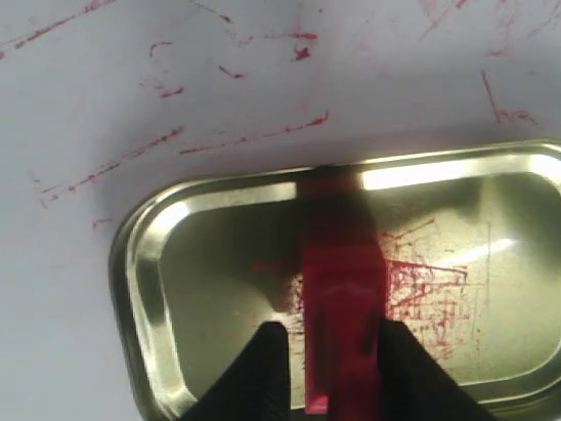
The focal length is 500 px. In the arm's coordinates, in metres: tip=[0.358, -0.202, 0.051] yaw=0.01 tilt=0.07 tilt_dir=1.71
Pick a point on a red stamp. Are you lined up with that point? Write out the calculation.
Red stamp: at (342, 296)
Going straight down, the gripper lands at: (332, 357)
Offset right in the image ≈ 0.002 m
Offset up in the image ≈ 0.015 m
Image right, in the arm's axes = (cos(yaw), sin(yaw)) = (cos(0.01), sin(0.01)) = (1.000, 0.010)
Image up, in the arm's axes = (-sin(yaw), cos(yaw)) = (-0.010, 1.000)
Move = offset right × image right + offset up × image up = 0.002 × (1.000, 0.010) + 0.015 × (-0.010, 1.000) = (0.002, 0.015) m
Target = tip + move = (0.358, -0.202) + (0.002, 0.015) = (0.360, -0.187) m
Length of the move = √(0.002² + 0.015²) = 0.015 m
Lined up (within 0.02 m)? 0.015 < 0.02, so yes
